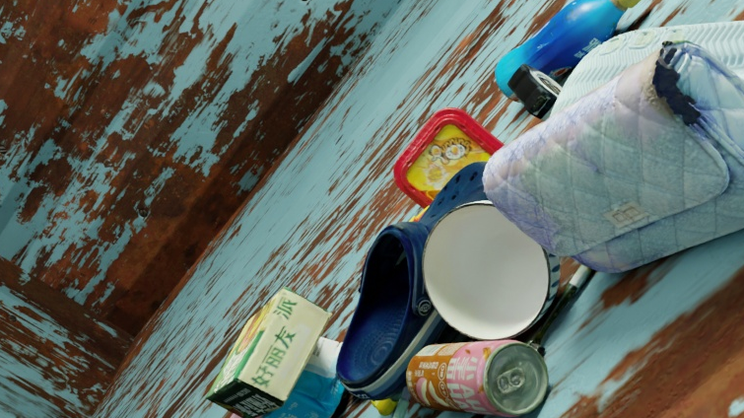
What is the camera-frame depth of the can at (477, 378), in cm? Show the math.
Opposite edges: (405, 378), (548, 378)
True size across the view ≈ 11.6 cm
Size in pixels = 548 - 405 = 143 px
Focal length ≈ 900 px
Distance from the camera = focal length × true size / size in pixels = 900 × 11.6 / 143 = 73.0 cm
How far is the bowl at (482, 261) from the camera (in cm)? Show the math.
Opposite edges: (432, 229), (539, 319)
True size across the view ≈ 11.8 cm
Size in pixels = √((539 - 432)² + (319 - 229)²) = 140 px
Distance from the camera = focal length × true size / size in pixels = 900 × 11.8 / 140 = 75.9 cm
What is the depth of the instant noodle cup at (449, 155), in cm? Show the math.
Opposite edges: (404, 193), (476, 121)
True size across the view ≈ 12.0 cm
Size in pixels = √((476 - 404)² + (193 - 121)²) = 102 px
Distance from the camera = focal length × true size / size in pixels = 900 × 12.0 / 102 = 105.9 cm
